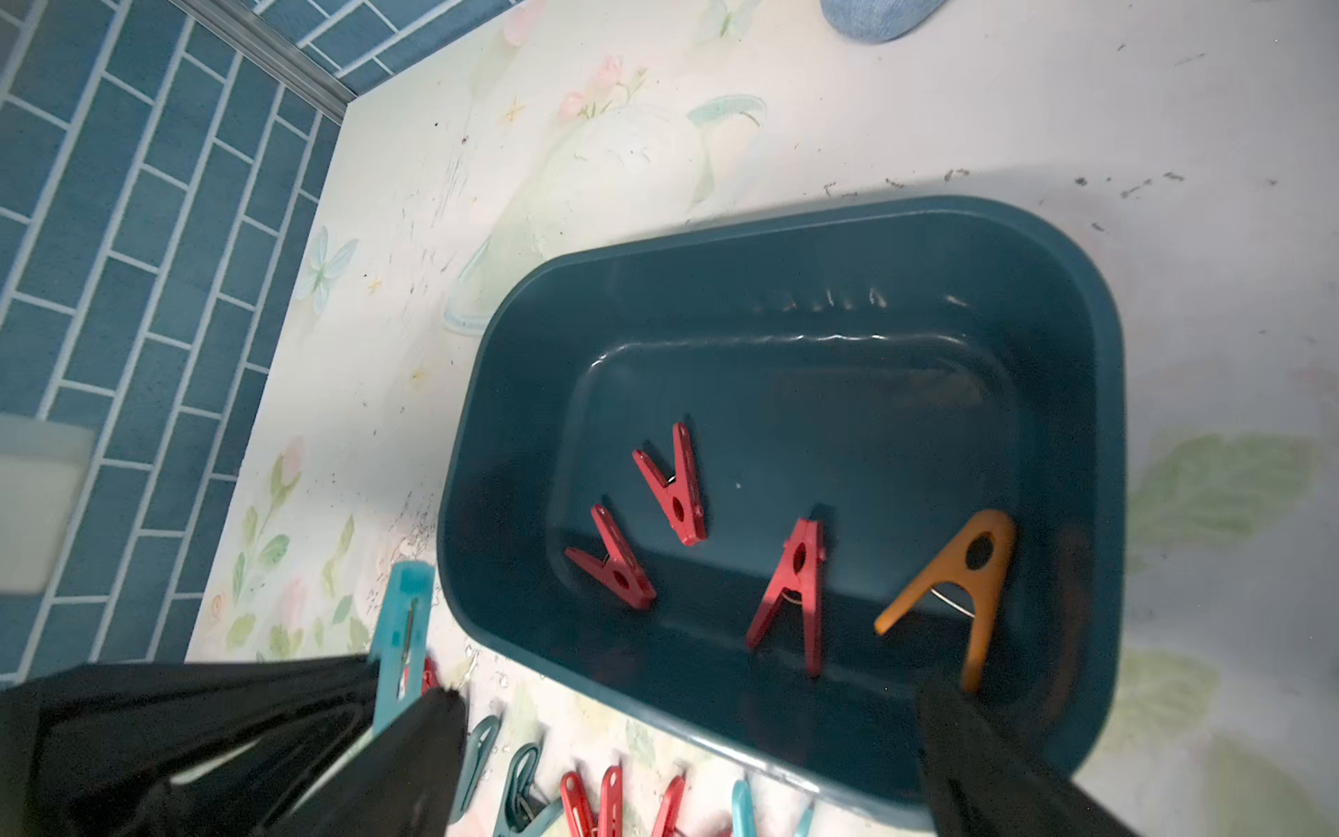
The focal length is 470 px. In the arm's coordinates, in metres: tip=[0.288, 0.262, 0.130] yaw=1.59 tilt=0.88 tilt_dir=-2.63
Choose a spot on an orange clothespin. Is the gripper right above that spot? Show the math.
Orange clothespin: at (955, 568)
Spot straight below the gripper: (812, 647)
Offset right in the picture ~ 0.052 m
Offset up in the picture ~ 0.028 m
Picture right, in the arm's axes = (cos(yaw), sin(yaw)) = (cos(1.59), sin(1.59)) = (-0.019, 1.000)
Picture up, in the arm's axes = (-sin(yaw), cos(yaw)) = (-1.000, -0.019)
Move = offset right * picture right + offset up * picture up = 0.052 * (-0.019, 1.000) + 0.028 * (-1.000, -0.019) = (-0.029, 0.051) m
Goal = tip + move = (0.288, 0.262) + (-0.029, 0.051) = (0.259, 0.313) m
Distance to move = sqrt((-0.029)**2 + 0.051**2) = 0.059 m
Lined up (within 0.02 m)? 0.059 >= 0.02, so no
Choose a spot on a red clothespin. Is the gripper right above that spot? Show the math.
Red clothespin: at (806, 553)
Spot straight below the gripper: (812, 647)
Offset right in the picture ~ 0.000 m
Offset up in the picture ~ 0.033 m
Picture right, in the arm's axes = (cos(yaw), sin(yaw)) = (cos(1.59), sin(1.59)) = (-0.019, 1.000)
Picture up, in the arm's axes = (-sin(yaw), cos(yaw)) = (-1.000, -0.019)
Move = offset right * picture right + offset up * picture up = 0.000 * (-0.019, 1.000) + 0.033 * (-1.000, -0.019) = (-0.033, -0.001) m
Goal = tip + move = (0.288, 0.262) + (-0.033, -0.001) = (0.255, 0.261) m
Distance to move = sqrt((-0.033)**2 + (-0.001)**2) = 0.033 m
Lined up (within 0.02 m)? 0.033 >= 0.02, so no
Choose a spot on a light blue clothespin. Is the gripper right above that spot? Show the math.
Light blue clothespin: at (402, 623)
Spot straight below the gripper: (812, 647)
Offset right in the picture ~ -0.112 m
Offset up in the picture ~ 0.008 m
Picture right, in the arm's axes = (cos(yaw), sin(yaw)) = (cos(1.59), sin(1.59)) = (-0.019, 1.000)
Picture up, in the arm's axes = (-sin(yaw), cos(yaw)) = (-1.000, -0.019)
Move = offset right * picture right + offset up * picture up = -0.112 * (-0.019, 1.000) + 0.008 * (-1.000, -0.019) = (-0.006, -0.112) m
Goal = tip + move = (0.288, 0.262) + (-0.006, -0.112) = (0.282, 0.150) m
Distance to move = sqrt((-0.006)**2 + (-0.112)**2) = 0.112 m
Lined up (within 0.02 m)? 0.112 >= 0.02, so no
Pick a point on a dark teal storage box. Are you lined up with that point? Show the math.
Dark teal storage box: at (881, 353)
Spot straight below the gripper: (812, 647)
Offset right in the picture ~ 0.035 m
Offset up in the picture ~ 0.112 m
Picture right, in the arm's axes = (cos(yaw), sin(yaw)) = (cos(1.59), sin(1.59)) = (-0.019, 1.000)
Picture up, in the arm's axes = (-sin(yaw), cos(yaw)) = (-1.000, -0.019)
Move = offset right * picture right + offset up * picture up = 0.035 * (-0.019, 1.000) + 0.112 * (-1.000, -0.019) = (-0.113, 0.033) m
Goal = tip + move = (0.288, 0.262) + (-0.113, 0.033) = (0.175, 0.295) m
Distance to move = sqrt((-0.113)**2 + 0.033**2) = 0.118 m
Lined up (within 0.02 m)? 0.118 >= 0.02, so no
